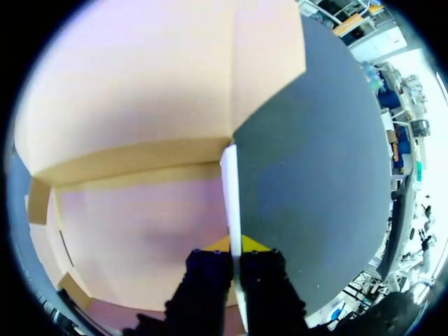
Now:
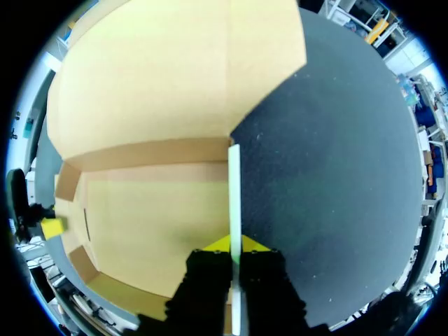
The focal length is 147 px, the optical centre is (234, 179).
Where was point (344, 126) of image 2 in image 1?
[317, 127]
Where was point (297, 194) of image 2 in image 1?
[276, 203]
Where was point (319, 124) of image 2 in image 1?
[293, 128]
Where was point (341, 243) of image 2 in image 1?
[321, 237]
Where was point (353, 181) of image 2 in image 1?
[327, 180]
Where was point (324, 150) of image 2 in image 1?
[299, 154]
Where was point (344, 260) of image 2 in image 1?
[324, 251]
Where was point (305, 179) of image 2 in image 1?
[282, 187]
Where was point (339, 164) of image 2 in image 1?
[313, 167]
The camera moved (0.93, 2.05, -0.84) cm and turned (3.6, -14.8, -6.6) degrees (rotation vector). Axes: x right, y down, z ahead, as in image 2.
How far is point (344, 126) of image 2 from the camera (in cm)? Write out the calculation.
Match in image 1: (317, 127)
Lens distortion: too large to triangulate
Estimated depth ≈ 11.6 cm
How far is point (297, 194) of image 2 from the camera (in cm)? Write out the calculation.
Match in image 1: (276, 203)
Lens distortion: too large to triangulate
Estimated depth ≈ 11.3 cm
